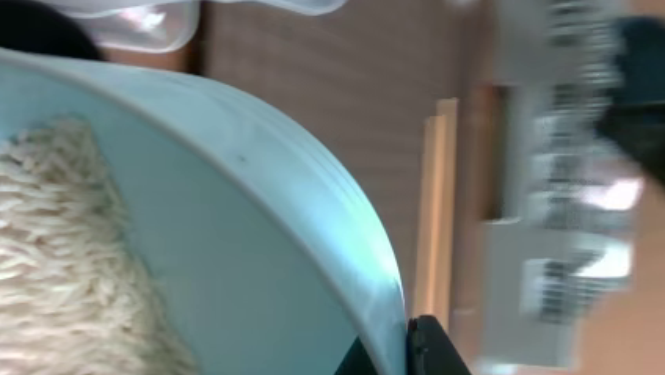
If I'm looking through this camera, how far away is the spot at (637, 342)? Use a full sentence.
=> Along the camera's viewing axis, the spot at (637, 342) is 0.932 m out.
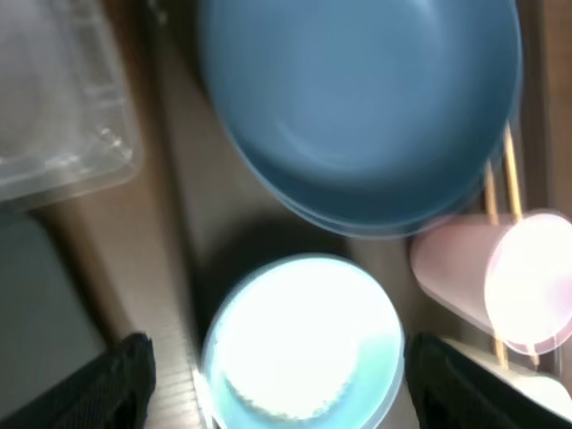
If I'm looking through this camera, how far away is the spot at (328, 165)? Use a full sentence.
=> Along the camera's viewing axis, the spot at (328, 165) is 0.267 m out.
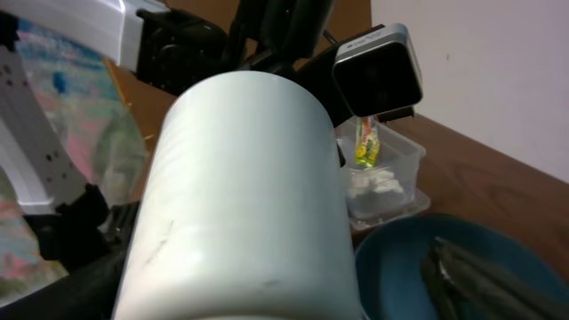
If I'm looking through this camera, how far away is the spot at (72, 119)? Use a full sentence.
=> Along the camera's viewing axis, the spot at (72, 119) is 0.870 m out.
